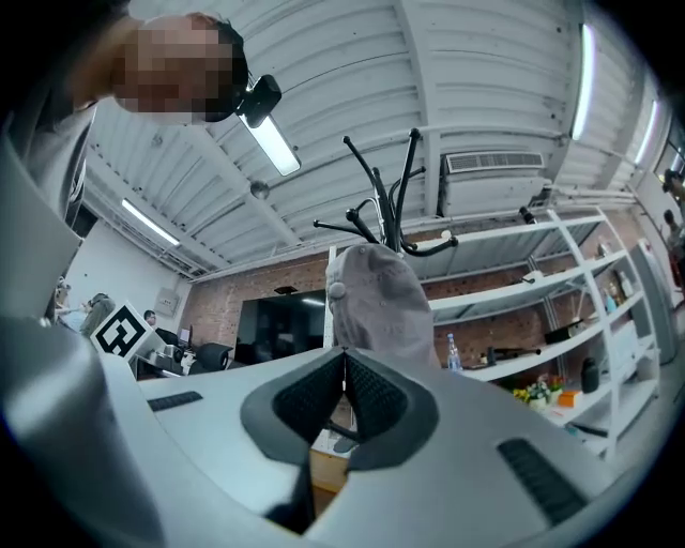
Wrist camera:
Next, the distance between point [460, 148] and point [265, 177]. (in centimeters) around 215.7 cm
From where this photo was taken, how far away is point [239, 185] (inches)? around 60.2 in
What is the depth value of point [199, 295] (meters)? around 3.113 m
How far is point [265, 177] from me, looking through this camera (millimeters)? around 1619 mm
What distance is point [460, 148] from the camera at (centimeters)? around 120.7 cm
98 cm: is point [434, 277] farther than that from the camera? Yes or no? yes
